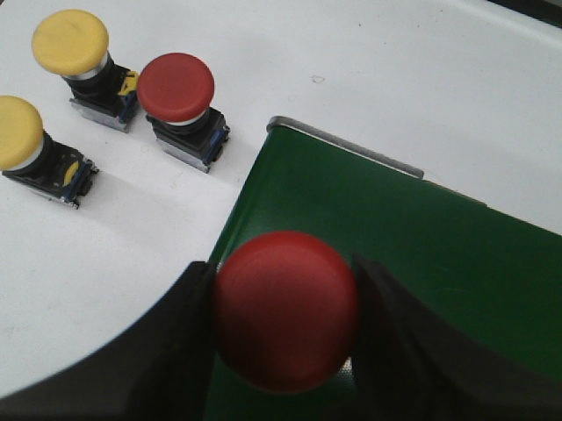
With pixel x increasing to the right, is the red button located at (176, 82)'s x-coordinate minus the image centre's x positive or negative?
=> Negative.
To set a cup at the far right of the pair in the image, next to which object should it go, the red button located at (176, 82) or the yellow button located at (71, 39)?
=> The red button.
